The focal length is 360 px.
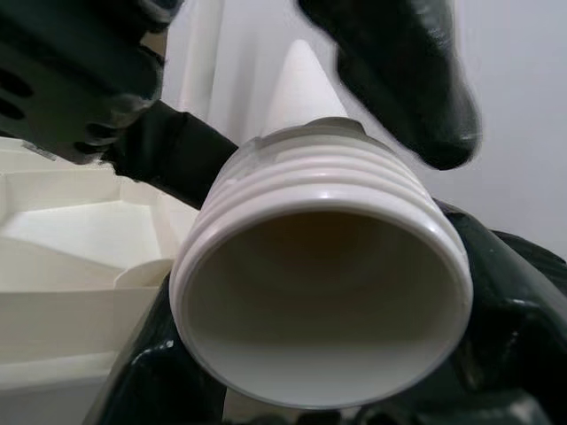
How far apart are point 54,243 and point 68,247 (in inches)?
0.46

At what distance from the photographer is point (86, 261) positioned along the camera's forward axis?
0.273 metres

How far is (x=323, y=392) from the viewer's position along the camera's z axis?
62 millimetres

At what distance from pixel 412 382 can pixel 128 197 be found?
355mm

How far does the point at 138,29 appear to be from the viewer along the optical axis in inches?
2.54

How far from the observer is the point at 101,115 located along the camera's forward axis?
0.065 metres

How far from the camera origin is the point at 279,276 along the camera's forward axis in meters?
0.078

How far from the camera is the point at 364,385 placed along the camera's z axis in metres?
0.062

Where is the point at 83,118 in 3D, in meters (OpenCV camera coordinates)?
(-0.037, -0.017, 0.066)

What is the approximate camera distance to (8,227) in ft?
0.954

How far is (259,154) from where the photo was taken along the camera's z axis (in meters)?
0.064

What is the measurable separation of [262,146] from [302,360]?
40mm

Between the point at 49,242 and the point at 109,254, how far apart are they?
0.165 ft

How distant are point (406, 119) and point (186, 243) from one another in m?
0.044

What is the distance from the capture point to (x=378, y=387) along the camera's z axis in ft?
0.200

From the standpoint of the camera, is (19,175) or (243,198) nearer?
(243,198)

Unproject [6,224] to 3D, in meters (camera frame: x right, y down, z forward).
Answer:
(-0.230, 0.011, 0.293)

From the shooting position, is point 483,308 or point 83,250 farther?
point 83,250

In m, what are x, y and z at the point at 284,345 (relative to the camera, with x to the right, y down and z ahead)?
(0.000, 0.026, 0.068)

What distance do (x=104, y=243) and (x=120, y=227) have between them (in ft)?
0.088

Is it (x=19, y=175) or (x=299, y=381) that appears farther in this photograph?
(x=19, y=175)
